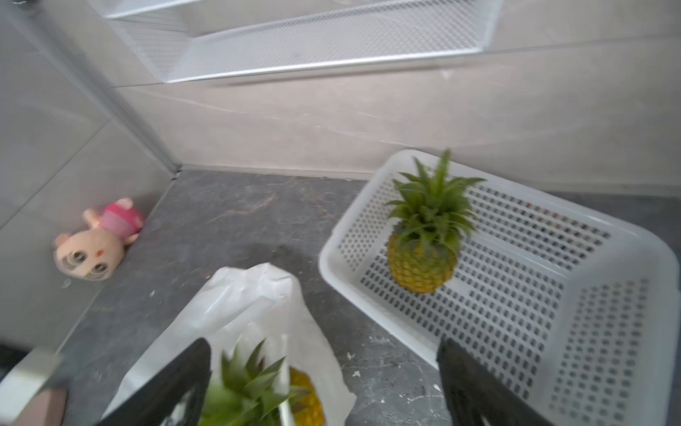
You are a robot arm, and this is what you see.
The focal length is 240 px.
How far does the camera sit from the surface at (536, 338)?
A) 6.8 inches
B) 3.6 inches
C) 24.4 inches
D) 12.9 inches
D
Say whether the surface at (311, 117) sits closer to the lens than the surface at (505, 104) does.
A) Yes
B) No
B
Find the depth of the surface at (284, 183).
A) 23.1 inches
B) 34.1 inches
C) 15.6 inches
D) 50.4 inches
A
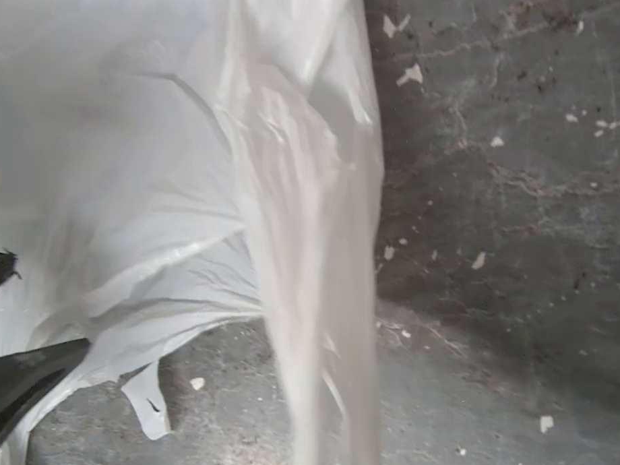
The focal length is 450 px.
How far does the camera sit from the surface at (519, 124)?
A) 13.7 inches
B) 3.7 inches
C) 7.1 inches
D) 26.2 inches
C
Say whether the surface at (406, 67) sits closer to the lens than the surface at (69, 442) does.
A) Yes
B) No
A
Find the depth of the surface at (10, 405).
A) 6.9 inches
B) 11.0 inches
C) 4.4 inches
A
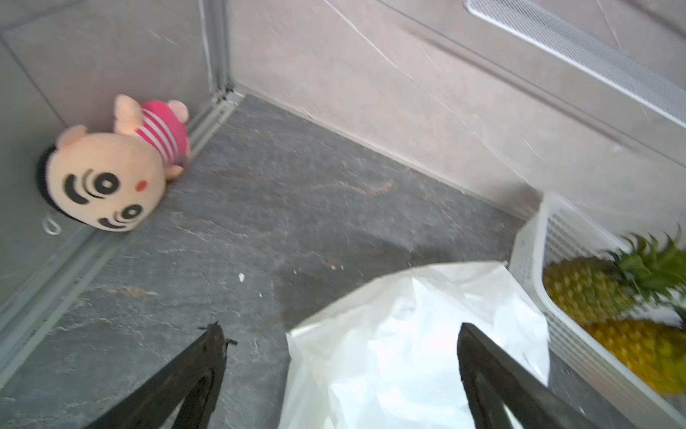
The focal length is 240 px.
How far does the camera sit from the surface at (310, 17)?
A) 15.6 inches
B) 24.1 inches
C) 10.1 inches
A
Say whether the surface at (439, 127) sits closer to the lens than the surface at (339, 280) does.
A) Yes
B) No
B
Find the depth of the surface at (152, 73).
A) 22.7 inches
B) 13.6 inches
B
